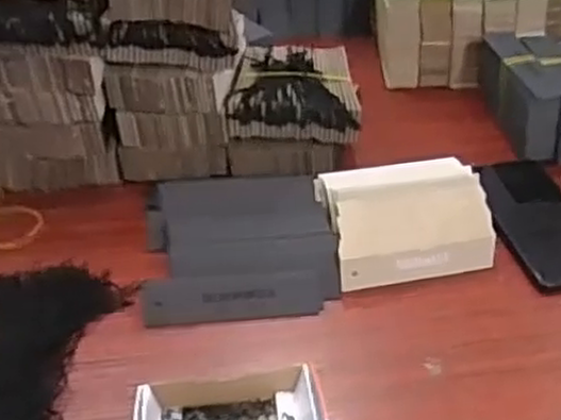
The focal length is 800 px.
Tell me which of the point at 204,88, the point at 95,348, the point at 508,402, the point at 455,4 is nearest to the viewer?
the point at 508,402

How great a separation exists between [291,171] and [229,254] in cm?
13.6

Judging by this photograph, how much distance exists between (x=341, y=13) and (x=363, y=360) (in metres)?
0.505

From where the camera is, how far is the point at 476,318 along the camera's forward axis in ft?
1.941

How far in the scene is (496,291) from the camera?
1.999 ft

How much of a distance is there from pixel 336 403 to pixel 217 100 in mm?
296

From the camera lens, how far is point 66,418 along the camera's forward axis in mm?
541

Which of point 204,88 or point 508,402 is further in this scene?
point 204,88

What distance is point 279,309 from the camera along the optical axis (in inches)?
23.99

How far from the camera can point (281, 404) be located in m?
0.535

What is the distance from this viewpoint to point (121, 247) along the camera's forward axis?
2.208 feet

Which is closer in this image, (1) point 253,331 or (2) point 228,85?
(1) point 253,331

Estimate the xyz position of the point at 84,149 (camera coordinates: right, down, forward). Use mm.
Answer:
(-161, -51, 709)

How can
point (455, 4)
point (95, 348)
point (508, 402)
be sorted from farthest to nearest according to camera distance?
1. point (455, 4)
2. point (95, 348)
3. point (508, 402)

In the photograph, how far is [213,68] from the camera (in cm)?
68.5

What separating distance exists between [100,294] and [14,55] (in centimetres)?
19.4

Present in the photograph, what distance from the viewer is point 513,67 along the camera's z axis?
2.425 feet

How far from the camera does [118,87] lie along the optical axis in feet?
2.278

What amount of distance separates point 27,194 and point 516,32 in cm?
50.0

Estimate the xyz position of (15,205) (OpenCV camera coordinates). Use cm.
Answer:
(-21.7, -0.3, 71.5)

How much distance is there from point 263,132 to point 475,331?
0.258 meters

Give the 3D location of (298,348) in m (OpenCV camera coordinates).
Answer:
(0.015, 0.101, 0.585)
